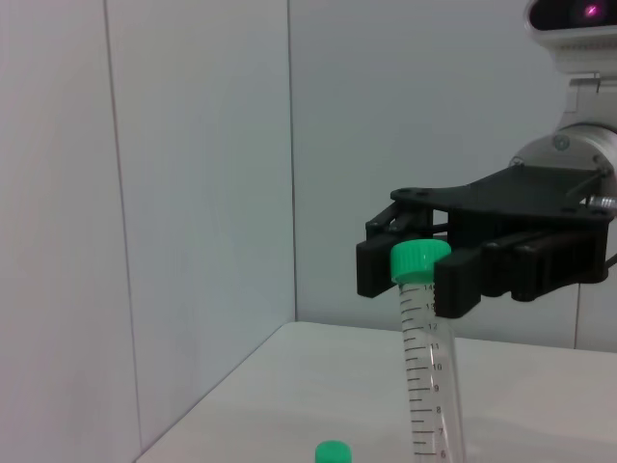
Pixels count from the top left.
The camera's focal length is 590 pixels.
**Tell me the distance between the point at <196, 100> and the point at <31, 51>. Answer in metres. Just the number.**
0.208

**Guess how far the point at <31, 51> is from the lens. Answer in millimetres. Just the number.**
387

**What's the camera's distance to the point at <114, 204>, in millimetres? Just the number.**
476

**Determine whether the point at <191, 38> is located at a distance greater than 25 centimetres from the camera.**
yes

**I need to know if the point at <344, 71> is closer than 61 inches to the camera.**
yes

